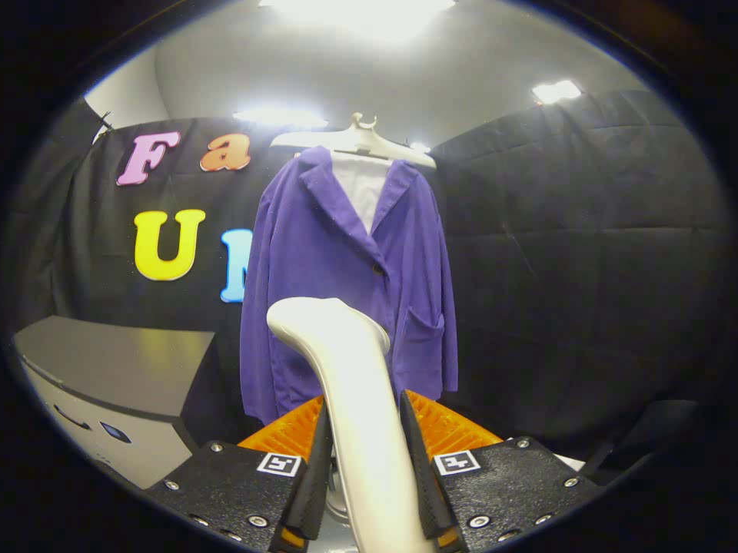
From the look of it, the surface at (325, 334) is 13.9 cm from the camera.
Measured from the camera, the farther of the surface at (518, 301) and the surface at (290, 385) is the surface at (518, 301).
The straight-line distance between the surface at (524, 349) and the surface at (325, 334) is 77.5 cm.
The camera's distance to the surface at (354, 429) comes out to 9.3 cm.
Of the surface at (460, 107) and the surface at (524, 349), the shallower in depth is the surface at (524, 349).
